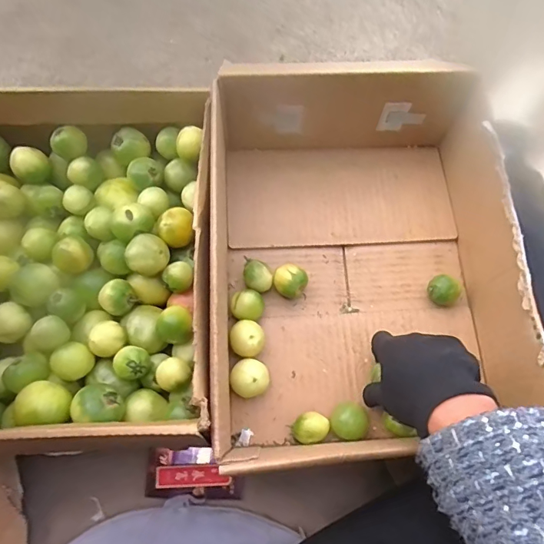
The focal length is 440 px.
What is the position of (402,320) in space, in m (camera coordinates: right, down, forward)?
(0.140, 0.053, 0.467)

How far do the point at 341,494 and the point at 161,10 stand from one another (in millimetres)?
748

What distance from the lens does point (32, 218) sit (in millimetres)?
468

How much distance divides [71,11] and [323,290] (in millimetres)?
632

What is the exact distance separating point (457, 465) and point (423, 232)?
287 millimetres

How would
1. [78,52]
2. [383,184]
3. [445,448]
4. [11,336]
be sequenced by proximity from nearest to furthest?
[445,448], [11,336], [383,184], [78,52]

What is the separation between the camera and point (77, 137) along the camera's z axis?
46.7cm

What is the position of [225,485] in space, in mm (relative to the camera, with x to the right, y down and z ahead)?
(-48, 222, 449)

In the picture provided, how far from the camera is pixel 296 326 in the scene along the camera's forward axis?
0.46 m

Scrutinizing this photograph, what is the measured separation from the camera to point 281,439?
0.43m

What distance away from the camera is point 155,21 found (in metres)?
0.71

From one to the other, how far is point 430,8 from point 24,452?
0.86 m

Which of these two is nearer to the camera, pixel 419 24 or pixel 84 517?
pixel 84 517

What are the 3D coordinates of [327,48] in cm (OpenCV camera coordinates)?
(9.0, -35.7, 70.8)

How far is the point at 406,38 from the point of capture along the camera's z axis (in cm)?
72.1

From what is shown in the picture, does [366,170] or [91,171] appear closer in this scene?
[91,171]

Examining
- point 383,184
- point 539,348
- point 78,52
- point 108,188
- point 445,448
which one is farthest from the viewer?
point 78,52

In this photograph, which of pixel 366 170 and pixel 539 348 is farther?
pixel 366 170

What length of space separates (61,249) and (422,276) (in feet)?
1.24

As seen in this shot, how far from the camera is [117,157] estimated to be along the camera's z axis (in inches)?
18.90

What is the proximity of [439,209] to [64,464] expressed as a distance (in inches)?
19.45

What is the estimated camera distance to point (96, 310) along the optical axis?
43.3 centimetres

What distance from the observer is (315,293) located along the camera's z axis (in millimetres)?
481
